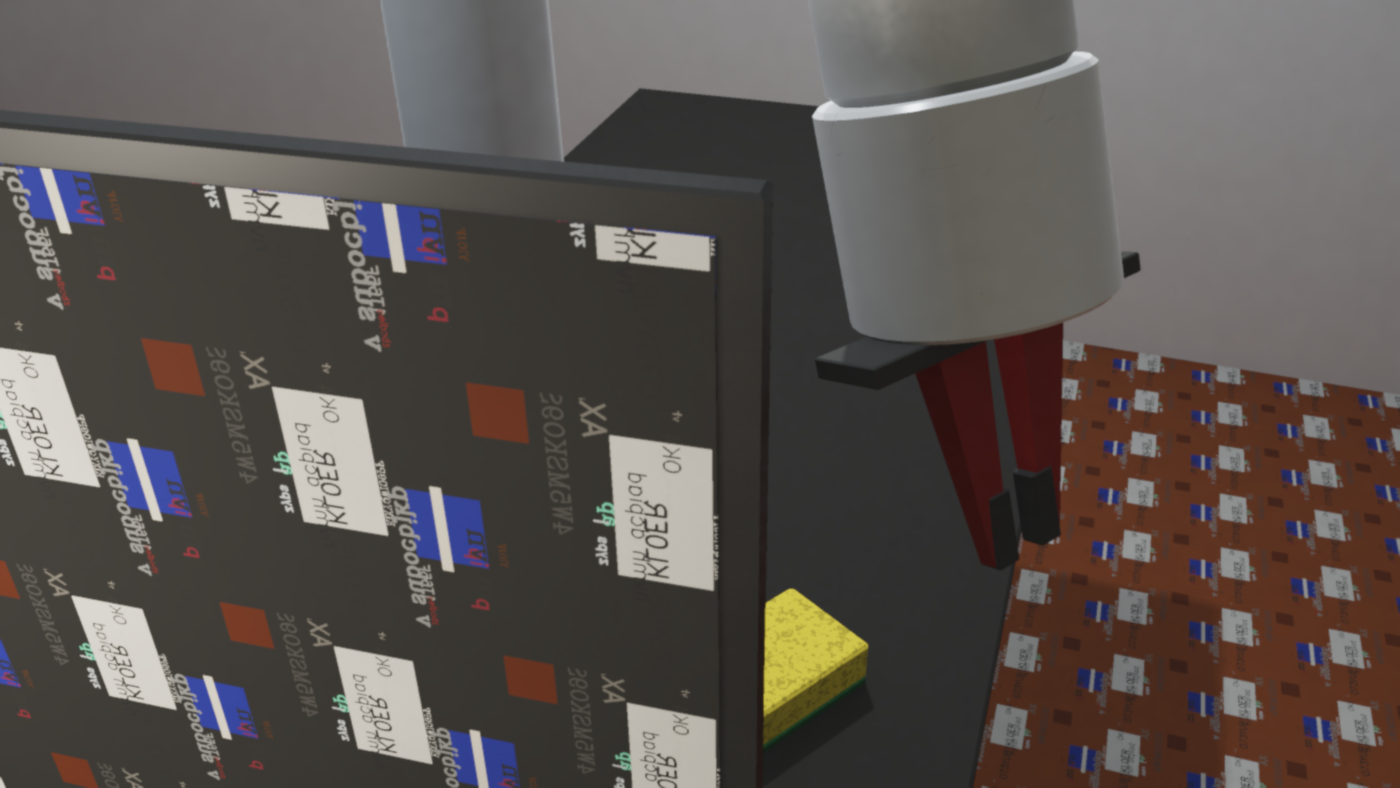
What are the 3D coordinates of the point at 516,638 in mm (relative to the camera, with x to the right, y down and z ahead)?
(-44, 59, 302)

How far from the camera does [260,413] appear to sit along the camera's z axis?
0.933 feet

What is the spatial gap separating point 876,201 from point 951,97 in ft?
0.103

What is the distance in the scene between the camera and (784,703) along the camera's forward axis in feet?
2.384

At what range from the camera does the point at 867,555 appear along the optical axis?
88.3 cm

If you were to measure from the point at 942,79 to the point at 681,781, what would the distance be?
183mm

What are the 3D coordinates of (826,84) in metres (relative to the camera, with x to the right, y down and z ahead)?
(0.033, -0.080, 0.323)

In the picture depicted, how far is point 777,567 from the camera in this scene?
34.41 inches

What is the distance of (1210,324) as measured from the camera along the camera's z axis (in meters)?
2.823

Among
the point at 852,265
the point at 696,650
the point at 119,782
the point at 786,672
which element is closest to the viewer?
the point at 696,650

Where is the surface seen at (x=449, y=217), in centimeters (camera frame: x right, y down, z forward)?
(-4.9, -3.4, 24.3)

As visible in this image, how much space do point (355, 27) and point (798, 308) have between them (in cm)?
241.9

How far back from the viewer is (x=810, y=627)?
776 millimetres

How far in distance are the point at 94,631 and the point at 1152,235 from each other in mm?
2717

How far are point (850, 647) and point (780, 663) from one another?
4.5 centimetres

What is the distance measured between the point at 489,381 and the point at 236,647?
0.417 ft

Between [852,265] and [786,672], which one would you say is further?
[786,672]

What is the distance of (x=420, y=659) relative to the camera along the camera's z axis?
316 mm

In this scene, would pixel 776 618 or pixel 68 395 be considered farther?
pixel 776 618

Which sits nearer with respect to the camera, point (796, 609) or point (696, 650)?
point (696, 650)

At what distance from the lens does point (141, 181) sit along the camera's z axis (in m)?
0.258

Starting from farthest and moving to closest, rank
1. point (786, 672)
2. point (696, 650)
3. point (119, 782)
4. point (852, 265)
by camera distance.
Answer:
point (786, 672) → point (119, 782) → point (852, 265) → point (696, 650)

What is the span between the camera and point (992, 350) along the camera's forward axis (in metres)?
1.115
